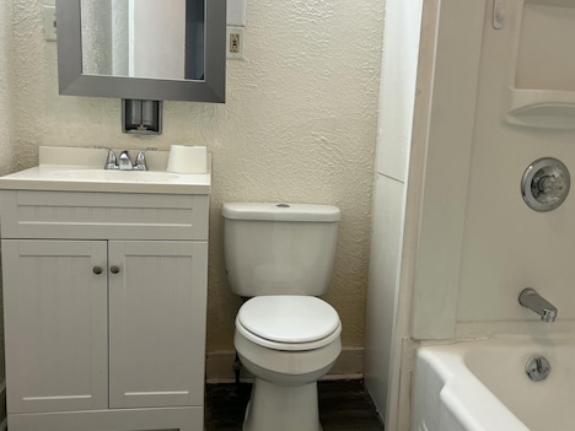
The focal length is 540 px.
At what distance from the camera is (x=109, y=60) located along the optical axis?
1.89 meters

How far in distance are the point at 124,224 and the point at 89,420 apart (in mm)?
624

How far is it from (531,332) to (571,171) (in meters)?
0.52

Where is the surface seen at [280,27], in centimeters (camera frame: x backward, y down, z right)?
(-200, -69, -2)

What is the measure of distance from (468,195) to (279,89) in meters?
0.83

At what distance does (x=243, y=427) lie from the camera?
1821 millimetres

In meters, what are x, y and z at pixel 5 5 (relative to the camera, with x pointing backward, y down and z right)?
(-1.84, -0.69, -0.92)

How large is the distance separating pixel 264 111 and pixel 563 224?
1.11 m

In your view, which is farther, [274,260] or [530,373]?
[274,260]

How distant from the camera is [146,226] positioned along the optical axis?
5.37 feet

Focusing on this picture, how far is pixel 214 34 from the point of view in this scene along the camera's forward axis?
189 centimetres

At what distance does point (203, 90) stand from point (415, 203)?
33.5 inches

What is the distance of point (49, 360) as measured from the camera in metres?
1.67

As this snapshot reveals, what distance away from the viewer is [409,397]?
5.55 feet

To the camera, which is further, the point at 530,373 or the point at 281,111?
the point at 281,111

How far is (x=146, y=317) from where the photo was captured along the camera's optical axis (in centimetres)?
168

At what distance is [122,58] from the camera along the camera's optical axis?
6.22 feet

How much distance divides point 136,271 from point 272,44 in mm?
960

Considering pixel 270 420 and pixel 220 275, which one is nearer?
pixel 270 420

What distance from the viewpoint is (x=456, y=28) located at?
150 cm

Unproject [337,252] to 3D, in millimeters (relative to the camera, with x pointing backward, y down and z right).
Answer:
(-2163, 148, 202)
